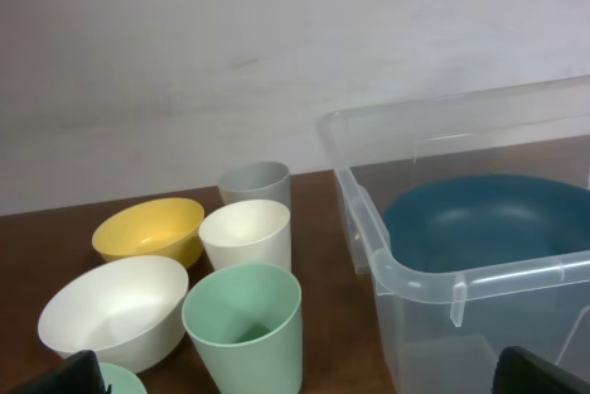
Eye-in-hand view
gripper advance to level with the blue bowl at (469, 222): 30.0 cm
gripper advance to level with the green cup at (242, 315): 16.7 cm
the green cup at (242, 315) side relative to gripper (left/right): Left
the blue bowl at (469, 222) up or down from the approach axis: Down
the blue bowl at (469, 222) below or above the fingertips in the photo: Above
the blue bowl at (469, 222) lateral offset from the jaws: Right: 16.6 cm
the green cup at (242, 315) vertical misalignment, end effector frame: Down: 11.6 cm
